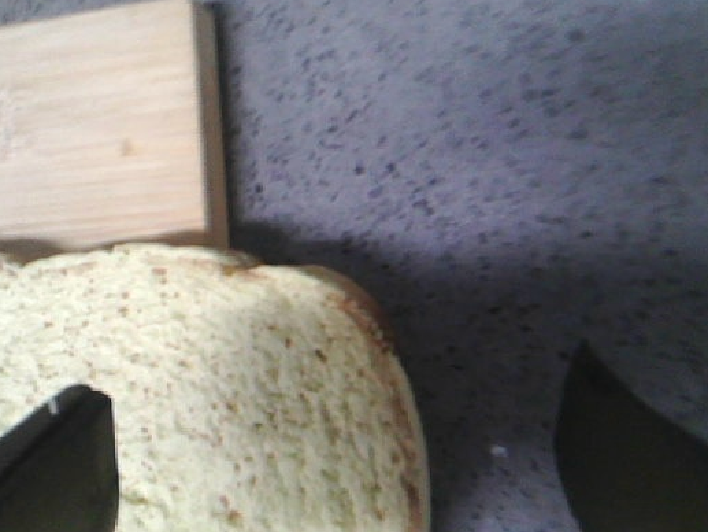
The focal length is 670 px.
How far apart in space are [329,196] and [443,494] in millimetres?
86

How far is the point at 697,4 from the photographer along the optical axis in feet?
0.571

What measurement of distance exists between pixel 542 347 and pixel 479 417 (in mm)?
25

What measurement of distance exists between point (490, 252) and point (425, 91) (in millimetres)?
48

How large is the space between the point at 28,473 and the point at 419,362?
115 mm

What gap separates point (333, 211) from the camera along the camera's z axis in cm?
19.1

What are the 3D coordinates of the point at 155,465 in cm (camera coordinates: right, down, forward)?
(-4.8, 4.8, 16.3)

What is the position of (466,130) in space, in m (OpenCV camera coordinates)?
(0.030, -0.037, 0.184)

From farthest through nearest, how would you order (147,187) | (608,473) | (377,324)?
(147,187) → (377,324) → (608,473)

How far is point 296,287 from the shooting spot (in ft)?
0.518

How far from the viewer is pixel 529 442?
0.179 meters

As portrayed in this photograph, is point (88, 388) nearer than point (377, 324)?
Yes

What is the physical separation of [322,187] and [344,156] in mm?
11

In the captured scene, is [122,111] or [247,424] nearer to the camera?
[247,424]

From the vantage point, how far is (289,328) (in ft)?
0.518

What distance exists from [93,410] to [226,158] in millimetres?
107

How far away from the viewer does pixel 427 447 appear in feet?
0.604

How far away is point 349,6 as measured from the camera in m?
0.192

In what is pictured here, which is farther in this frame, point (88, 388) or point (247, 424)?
point (247, 424)

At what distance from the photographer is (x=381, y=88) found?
7.45 inches

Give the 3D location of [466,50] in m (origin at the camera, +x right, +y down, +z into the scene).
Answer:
(0.031, -0.059, 0.185)

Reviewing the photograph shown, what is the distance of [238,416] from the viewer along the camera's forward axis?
6.29 inches

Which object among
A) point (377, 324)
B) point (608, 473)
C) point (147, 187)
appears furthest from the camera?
point (147, 187)
